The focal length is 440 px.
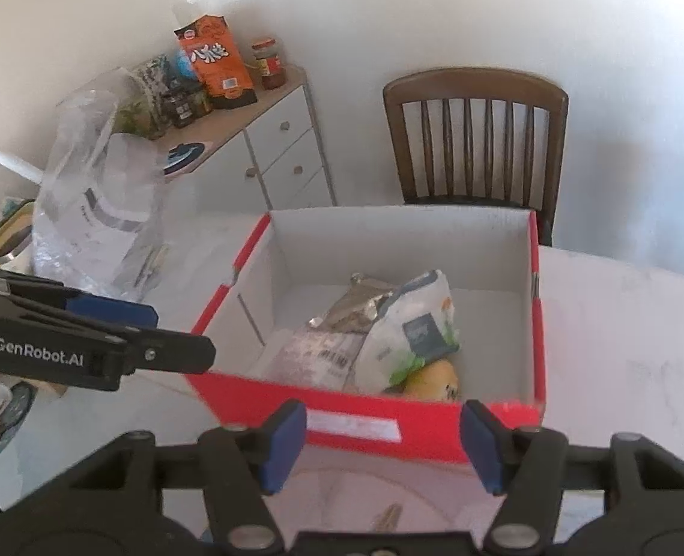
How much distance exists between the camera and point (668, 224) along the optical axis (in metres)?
0.994

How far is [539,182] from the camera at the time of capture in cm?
106.0

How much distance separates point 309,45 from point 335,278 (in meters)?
0.870

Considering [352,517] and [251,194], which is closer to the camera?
[352,517]

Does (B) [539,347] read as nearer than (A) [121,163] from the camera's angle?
Yes

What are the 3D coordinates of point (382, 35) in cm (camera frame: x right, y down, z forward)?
(9.0, -61.7, 101.5)

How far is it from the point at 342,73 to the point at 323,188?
1.206ft

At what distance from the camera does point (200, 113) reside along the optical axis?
1.113 metres

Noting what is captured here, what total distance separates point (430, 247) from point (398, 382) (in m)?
0.159

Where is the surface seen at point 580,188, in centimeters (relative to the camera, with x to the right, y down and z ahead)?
(63.2, -24.9, 106.5)

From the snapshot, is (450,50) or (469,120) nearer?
(450,50)

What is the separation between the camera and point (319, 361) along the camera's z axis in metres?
0.402

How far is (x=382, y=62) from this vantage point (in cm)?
107.0

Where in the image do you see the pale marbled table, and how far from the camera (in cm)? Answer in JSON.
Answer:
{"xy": [666, 350], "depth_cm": 36.2}

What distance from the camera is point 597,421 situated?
333mm

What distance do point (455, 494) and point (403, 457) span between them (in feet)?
0.183

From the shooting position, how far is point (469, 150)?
112.2 centimetres

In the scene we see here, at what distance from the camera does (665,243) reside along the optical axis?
1.032m
